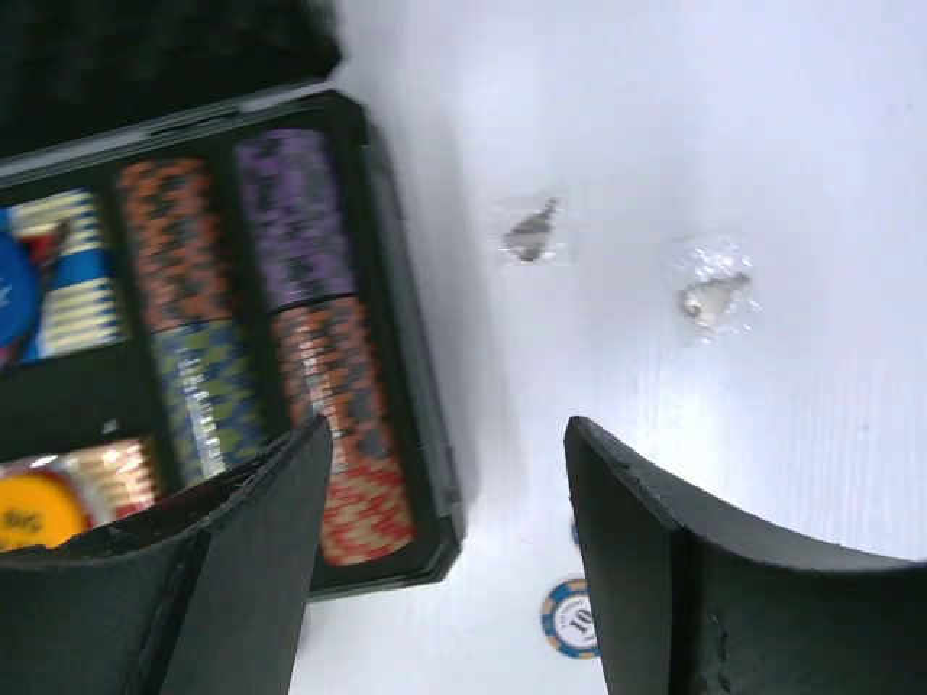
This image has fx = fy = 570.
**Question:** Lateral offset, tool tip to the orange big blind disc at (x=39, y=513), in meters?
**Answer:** Left 0.166 meters

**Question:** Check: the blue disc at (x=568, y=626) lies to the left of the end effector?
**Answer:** No

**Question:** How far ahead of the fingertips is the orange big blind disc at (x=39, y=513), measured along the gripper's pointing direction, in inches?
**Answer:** About 0.6 inches

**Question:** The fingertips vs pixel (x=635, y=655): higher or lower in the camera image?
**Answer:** Higher

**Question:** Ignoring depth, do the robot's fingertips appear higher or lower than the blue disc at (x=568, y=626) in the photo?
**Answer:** Higher

